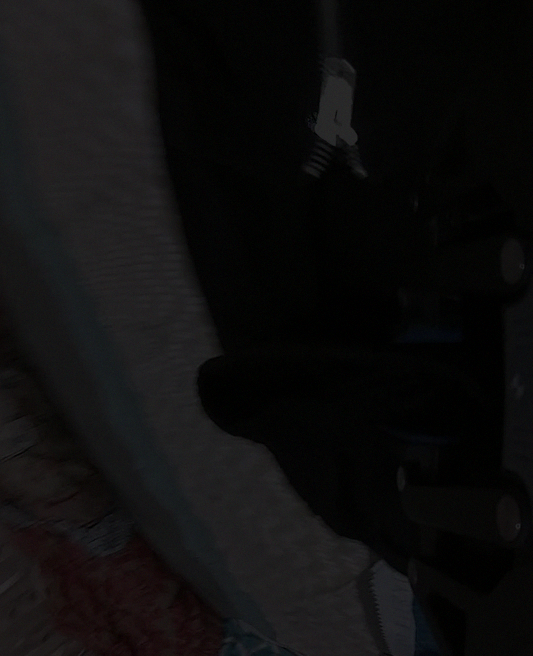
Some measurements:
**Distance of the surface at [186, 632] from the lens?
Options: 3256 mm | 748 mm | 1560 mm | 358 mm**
748 mm

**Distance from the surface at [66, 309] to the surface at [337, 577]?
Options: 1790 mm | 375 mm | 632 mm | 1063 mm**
375 mm

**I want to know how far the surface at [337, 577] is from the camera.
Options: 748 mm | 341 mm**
341 mm

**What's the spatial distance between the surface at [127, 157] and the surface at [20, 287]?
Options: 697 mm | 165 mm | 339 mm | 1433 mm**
339 mm

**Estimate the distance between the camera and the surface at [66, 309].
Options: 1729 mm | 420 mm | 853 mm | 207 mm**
420 mm

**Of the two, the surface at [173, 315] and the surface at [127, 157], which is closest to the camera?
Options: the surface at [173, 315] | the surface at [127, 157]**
the surface at [127, 157]

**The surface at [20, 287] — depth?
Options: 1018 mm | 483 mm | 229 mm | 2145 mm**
483 mm

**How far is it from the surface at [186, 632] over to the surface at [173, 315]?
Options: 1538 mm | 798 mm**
798 mm

